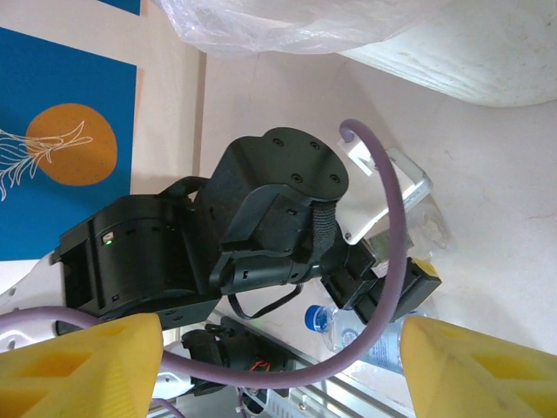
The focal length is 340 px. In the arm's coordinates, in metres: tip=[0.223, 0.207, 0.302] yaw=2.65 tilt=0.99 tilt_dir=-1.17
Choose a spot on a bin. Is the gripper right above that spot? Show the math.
Bin: pixel (470, 61)
Spot straight below the gripper: (549, 269)
Error right in the image ≈ 0.000 m
Error up in the image ≈ 0.127 m
Image right, in the arm's axes = (cos(yaw), sin(yaw)) = (cos(2.65), sin(2.65)) = (-0.882, 0.472)
Image up, in the arm's axes = (-sin(yaw), cos(yaw)) = (-0.472, -0.882)
Move = error right × image right + error up × image up = 0.000 × (-0.882, 0.472) + 0.127 × (-0.472, -0.882) = (-0.060, -0.112) m
New position = tip + move = (0.223, 0.207) + (-0.060, -0.112) = (0.163, 0.095) m
Distance to move = √((-0.060)² + (-0.112)²) = 0.127 m
Lined up (within 0.02 m)? 0.127 ≥ 0.02, so no
